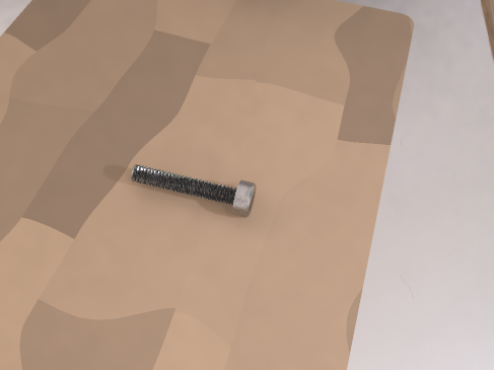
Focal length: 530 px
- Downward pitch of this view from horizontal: 57 deg
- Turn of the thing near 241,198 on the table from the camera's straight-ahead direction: 76 deg
